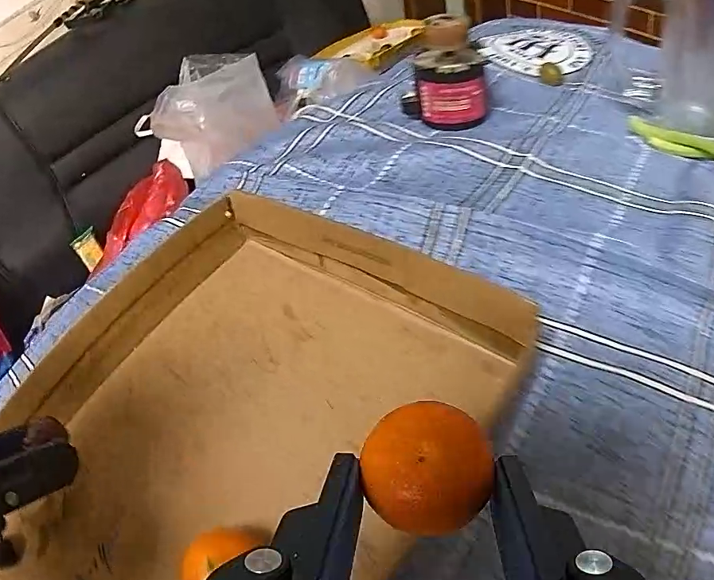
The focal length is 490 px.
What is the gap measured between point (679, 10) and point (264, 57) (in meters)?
0.984

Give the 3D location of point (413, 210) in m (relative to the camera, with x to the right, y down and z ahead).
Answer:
(0.031, -0.046, 0.275)

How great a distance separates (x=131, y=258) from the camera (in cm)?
32.4

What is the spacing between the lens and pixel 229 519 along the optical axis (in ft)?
0.609

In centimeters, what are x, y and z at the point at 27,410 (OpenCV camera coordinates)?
(-18.8, 6.0, 22.3)

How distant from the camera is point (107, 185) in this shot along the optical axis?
91.8 centimetres

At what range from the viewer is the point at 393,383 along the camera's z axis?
8.56 inches

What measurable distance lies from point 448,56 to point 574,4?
759mm

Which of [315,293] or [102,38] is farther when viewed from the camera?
[102,38]

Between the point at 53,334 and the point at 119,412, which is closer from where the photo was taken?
the point at 119,412

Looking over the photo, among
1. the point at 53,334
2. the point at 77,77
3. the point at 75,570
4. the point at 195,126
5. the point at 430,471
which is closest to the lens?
the point at 430,471

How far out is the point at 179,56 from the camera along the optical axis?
956mm

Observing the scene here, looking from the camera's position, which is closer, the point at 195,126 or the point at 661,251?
the point at 661,251

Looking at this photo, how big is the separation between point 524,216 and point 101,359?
263 millimetres

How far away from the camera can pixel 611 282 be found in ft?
0.755

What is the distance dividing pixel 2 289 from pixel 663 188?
1094mm

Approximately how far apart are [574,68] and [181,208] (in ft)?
1.261

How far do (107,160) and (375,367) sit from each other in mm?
933

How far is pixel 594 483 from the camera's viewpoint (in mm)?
167

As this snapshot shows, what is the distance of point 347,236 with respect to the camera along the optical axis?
0.243 metres

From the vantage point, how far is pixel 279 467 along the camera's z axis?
0.652 ft

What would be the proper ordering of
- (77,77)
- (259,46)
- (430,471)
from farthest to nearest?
(259,46) → (77,77) → (430,471)

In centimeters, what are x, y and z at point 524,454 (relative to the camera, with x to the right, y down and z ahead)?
(6.8, 6.7, 18.4)
